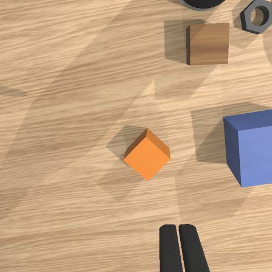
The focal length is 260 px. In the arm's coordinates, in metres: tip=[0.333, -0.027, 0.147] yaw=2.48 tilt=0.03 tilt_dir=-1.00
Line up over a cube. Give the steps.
Cube: at (207, 44)
Where the gripper would land: (164, 118)
Offset right in the image: about 0.035 m
Offset up in the image: about 0.073 m
Image right, in the arm's axes = (cos(yaw), sin(yaw)) = (cos(2.48), sin(2.48)) = (-0.789, 0.614)
Image up, in the arm's axes = (-sin(yaw), cos(yaw)) = (-0.614, -0.789)
Move = offset right * image right + offset up * image up = 0.035 * (-0.789, 0.614) + 0.073 * (-0.614, -0.789) = (-0.072, -0.036) m
New position = tip + move = (0.333, -0.027) + (-0.072, -0.036) = (0.261, -0.063) m
Length of the move = sqrt((-0.072)^2 + (-0.036)^2) = 0.080 m
Lined up to begin with (within 0.02 m)? 0.080 >= 0.02, so no
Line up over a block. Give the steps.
Block: at (147, 154)
Where the gripper would land: (164, 118)
Offset right in the image: about -0.018 m
Offset up in the image: about -0.028 m
Image right, in the arm's axes = (cos(yaw), sin(yaw)) = (cos(2.48), sin(2.48)) = (-0.789, 0.614)
Image up, in the arm's axes = (-sin(yaw), cos(yaw)) = (-0.614, -0.789)
Move = offset right * image right + offset up * image up = -0.018 * (-0.789, 0.614) + (-0.028) * (-0.614, -0.789) = (0.031, 0.011) m
New position = tip + move = (0.333, -0.027) + (0.031, 0.011) = (0.364, -0.016) m
Length of the move = sqrt(0.031^2 + 0.011^2) = 0.033 m
Lined up to begin with (within 0.02 m)? 0.033 >= 0.02, so no
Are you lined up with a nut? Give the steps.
Nut: at (266, 19)
Where the gripper would land: (164, 118)
Offset right in the image: about 0.091 m
Offset up in the image: about 0.093 m
Image right, in the arm's axes = (cos(yaw), sin(yaw)) = (cos(2.48), sin(2.48)) = (-0.789, 0.614)
Image up, in the arm's axes = (-sin(yaw), cos(yaw)) = (-0.614, -0.789)
Move = offset right * image right + offset up * image up = 0.091 * (-0.789, 0.614) + 0.093 * (-0.614, -0.789) = (-0.129, -0.018) m
New position = tip + move = (0.333, -0.027) + (-0.129, -0.018) = (0.204, -0.045) m
Length of the move = sqrt((-0.129)^2 + (-0.018)^2) = 0.130 m
Lined up (within 0.02 m)? 0.130 >= 0.02, so no
